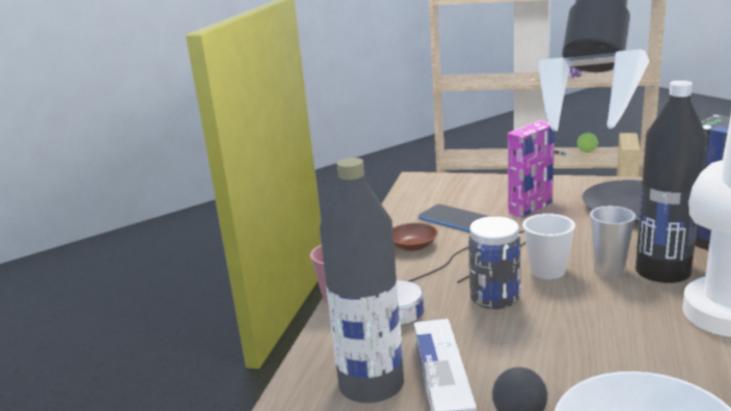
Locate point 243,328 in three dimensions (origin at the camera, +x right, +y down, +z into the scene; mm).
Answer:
(-371, 375, 2240)

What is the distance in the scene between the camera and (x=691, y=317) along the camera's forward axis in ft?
3.35

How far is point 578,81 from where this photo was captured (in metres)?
2.69

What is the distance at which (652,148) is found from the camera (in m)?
1.08

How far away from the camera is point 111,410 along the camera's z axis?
7.111 ft

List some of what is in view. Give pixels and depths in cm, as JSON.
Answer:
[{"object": "bottle", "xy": [361, 289], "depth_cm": 86.4}, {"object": "bowl", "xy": [414, 236], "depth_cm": 136.0}, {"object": "phone", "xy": [451, 217], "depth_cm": 141.9}, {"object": "box", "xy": [530, 168], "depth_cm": 138.2}]

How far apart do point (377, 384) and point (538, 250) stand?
1.273ft

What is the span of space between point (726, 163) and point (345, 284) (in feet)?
1.74

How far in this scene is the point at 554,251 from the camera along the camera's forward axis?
1.15 meters

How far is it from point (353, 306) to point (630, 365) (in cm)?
38.5

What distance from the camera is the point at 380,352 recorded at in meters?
0.90

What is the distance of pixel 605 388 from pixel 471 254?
0.32m

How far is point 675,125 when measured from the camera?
1.05m

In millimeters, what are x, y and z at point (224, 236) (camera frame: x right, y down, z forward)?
(-403, 89, 2121)

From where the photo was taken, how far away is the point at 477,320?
1.09 m
